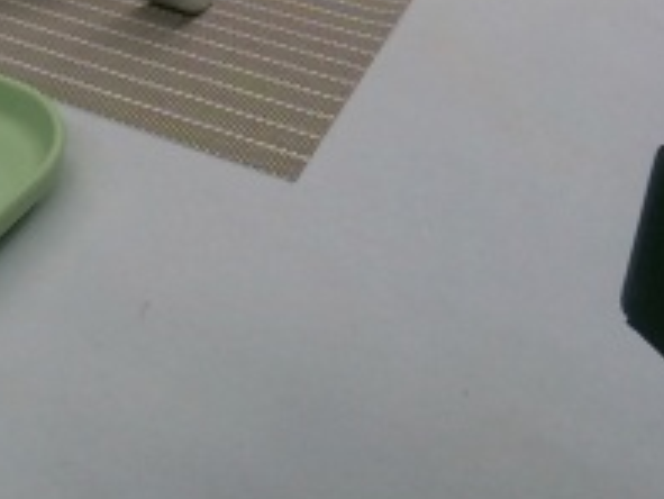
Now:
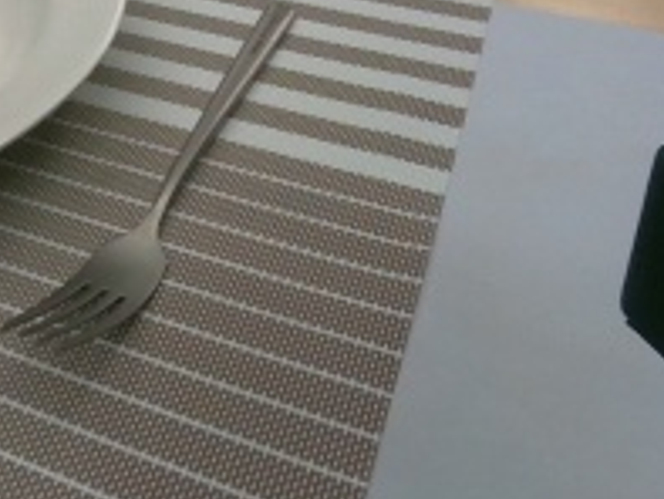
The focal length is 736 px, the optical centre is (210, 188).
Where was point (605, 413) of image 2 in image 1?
[505, 89]
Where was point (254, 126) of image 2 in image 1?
out of view
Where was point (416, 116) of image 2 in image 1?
out of view
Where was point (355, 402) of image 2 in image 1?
[335, 68]
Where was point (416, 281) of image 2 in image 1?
[384, 26]
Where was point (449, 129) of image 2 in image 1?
out of view
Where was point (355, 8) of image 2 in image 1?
out of view
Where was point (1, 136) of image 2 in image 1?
out of view
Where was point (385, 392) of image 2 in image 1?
[356, 67]
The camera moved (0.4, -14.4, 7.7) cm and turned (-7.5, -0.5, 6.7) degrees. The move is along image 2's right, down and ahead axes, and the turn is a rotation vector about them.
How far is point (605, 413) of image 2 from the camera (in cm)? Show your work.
In image 1: (505, 89)
Lens distortion: small
Without the rotation = (505, 89) rotated by (7.5, 0.5, -6.7) degrees = (502, -48)
Shift in y = -48 - 413 = -461 px
Pixels from centre = -48 - 188 = -236 px
Depth = (focal length * move down - pixels from centre * move ahead) / shift = (736 * (-14.4) - (-236) * 7.7) / (-461) = (-10598.4 - (-1817.2)) / (-461) = -8781.2 / (-461) = 19.0 cm
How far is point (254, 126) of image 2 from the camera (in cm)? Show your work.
In image 1: out of view, so can't triangulate
Depth ~ 26.7 cm
